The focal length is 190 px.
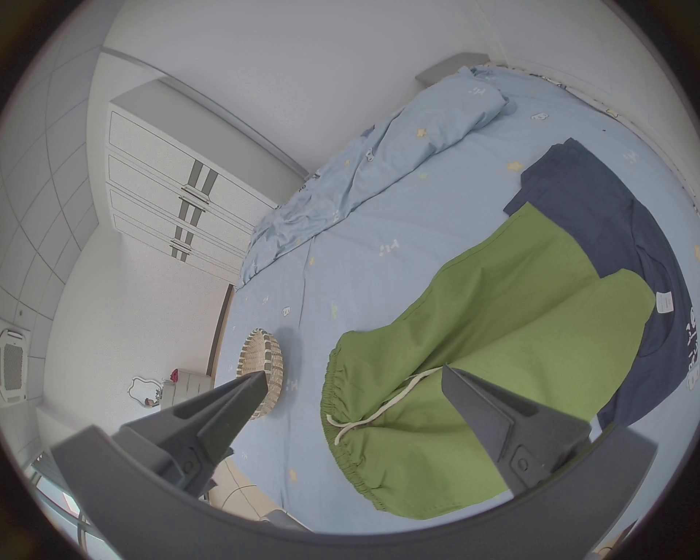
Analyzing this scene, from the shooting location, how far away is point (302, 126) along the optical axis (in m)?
1.161

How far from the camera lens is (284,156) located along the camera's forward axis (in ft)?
4.455

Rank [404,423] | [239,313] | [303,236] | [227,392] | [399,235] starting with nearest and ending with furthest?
[227,392]
[404,423]
[399,235]
[303,236]
[239,313]

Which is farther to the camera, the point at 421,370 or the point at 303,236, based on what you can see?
the point at 303,236

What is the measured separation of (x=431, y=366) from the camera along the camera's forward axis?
0.820ft

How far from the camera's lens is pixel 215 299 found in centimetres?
226.2

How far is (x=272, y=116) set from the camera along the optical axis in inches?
42.20

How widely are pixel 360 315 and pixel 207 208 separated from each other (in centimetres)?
149.5

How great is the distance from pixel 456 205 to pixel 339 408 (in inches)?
17.68

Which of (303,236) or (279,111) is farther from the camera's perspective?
(279,111)

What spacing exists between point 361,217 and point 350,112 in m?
1.146

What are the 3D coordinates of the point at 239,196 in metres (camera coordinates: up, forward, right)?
(0.587, 1.140, -0.760)

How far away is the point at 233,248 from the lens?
5.296 feet

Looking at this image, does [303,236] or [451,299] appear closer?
[451,299]

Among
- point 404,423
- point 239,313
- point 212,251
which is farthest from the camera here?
point 212,251

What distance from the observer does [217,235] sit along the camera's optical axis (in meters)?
1.444

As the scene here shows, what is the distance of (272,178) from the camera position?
1260 millimetres

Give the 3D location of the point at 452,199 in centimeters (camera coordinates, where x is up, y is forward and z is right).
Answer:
(17.3, 35.3, 22.2)

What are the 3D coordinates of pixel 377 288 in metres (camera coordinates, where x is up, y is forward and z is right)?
(-0.016, 0.401, 0.062)

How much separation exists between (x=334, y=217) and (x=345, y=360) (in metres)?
0.474

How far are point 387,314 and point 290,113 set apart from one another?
1552mm

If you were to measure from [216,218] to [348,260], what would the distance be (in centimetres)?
138.7

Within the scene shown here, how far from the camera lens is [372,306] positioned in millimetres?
391
